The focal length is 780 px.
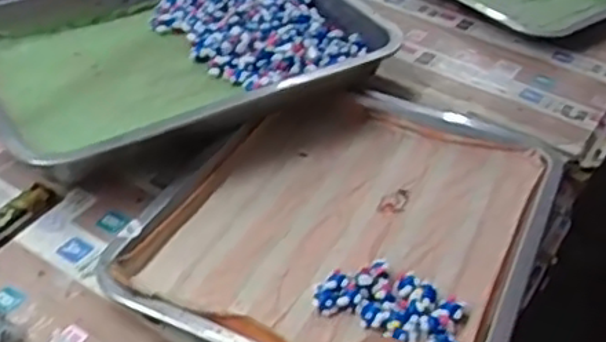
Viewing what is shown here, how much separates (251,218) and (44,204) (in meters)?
0.15

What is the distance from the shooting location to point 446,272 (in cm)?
54.4

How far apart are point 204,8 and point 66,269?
302 mm

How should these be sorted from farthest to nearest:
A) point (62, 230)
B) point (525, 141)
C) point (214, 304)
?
point (525, 141) > point (62, 230) > point (214, 304)

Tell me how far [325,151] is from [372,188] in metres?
0.06

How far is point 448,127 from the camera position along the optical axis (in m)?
0.66

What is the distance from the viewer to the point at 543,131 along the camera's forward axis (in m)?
0.65

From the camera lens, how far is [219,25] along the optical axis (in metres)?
0.71

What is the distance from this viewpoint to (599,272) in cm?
123.1

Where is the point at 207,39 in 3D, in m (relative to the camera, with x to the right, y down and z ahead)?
(-0.087, -0.119, 0.703)

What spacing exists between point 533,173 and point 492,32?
0.616 feet

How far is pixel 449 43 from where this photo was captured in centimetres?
74.4

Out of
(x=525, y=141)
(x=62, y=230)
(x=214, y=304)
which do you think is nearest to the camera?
(x=214, y=304)

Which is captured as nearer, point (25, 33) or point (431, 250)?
point (431, 250)

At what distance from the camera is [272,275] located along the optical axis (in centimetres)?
54.5

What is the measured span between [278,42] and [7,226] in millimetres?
277

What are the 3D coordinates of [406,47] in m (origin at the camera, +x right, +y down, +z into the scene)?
(0.099, -0.117, 0.737)

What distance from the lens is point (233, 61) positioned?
67.7cm

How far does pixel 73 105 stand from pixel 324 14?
0.25 metres

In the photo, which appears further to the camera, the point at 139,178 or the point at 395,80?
the point at 395,80

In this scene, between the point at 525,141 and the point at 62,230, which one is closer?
the point at 62,230

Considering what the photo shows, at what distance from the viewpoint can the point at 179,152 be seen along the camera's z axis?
629mm

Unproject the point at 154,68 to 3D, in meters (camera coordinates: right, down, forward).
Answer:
(-0.134, -0.093, 0.701)
